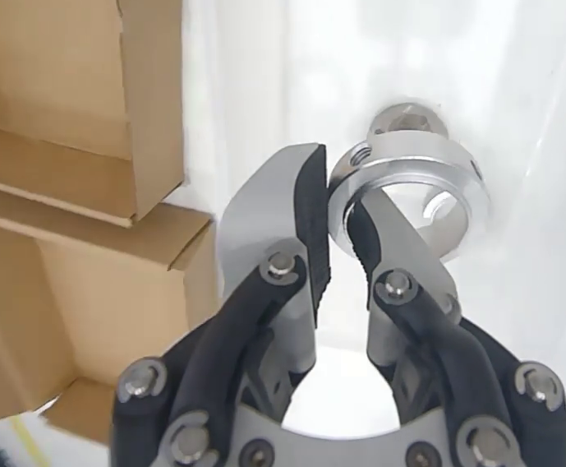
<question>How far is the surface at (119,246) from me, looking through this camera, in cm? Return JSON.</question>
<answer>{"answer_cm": 31.0}</answer>
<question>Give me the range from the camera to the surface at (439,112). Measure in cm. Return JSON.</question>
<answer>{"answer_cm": 24.2}</answer>
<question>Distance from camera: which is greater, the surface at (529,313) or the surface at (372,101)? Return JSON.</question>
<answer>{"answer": "surface at (529,313)"}</answer>
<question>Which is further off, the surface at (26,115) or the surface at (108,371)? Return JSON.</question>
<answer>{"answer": "surface at (108,371)"}</answer>
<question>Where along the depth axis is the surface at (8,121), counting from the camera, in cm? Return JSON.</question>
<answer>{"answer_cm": 35.7}</answer>
